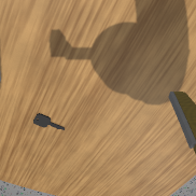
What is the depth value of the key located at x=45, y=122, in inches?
14.7 in
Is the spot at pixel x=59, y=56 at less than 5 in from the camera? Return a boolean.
false
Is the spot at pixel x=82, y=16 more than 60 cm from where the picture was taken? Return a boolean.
false
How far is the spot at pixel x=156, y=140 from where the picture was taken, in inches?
16.7 in
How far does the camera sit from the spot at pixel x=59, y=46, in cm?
29.6 cm
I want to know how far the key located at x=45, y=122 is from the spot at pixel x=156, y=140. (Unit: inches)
7.9 in
